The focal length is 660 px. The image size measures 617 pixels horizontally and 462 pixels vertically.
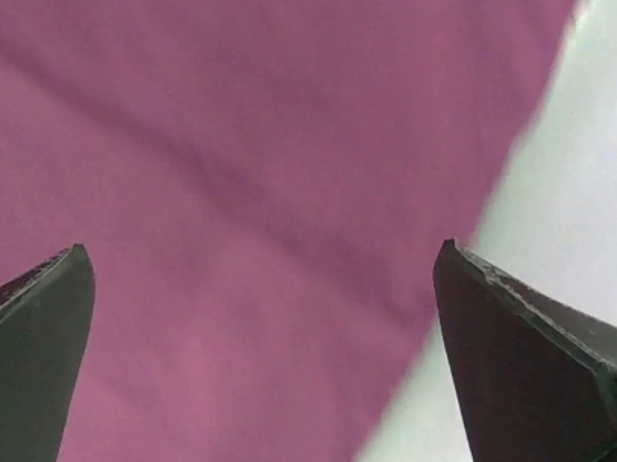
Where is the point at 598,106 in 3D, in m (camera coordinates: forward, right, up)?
(0.343, 0.149, 0.065)

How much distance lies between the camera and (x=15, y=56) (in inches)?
8.70

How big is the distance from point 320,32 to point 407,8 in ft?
0.14

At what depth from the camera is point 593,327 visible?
10.0 centimetres

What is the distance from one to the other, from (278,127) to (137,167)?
0.06 meters

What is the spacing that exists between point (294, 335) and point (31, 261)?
122mm

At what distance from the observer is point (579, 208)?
1.078 ft

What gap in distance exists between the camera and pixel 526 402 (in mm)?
101

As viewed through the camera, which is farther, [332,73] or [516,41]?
[516,41]

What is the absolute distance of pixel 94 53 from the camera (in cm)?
23.3

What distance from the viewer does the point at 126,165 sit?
0.25m

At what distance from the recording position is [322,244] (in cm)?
30.0

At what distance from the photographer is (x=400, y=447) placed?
1.159 feet

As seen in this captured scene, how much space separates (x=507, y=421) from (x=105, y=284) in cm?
18.7

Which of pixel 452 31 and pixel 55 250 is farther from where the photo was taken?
pixel 452 31

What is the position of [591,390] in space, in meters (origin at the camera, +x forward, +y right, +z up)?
(0.081, 0.034, -0.019)

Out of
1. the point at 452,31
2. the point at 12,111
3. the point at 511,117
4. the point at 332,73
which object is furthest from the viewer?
the point at 511,117

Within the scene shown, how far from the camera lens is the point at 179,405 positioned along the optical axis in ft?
0.95

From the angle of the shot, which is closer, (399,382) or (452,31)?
(452,31)

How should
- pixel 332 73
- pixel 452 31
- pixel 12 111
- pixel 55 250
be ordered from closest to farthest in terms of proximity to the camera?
1. pixel 12 111
2. pixel 55 250
3. pixel 332 73
4. pixel 452 31

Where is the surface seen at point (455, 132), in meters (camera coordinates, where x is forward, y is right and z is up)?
(0.317, 0.070, 0.048)

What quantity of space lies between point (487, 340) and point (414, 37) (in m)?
0.20

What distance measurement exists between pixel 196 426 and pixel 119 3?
18.3cm
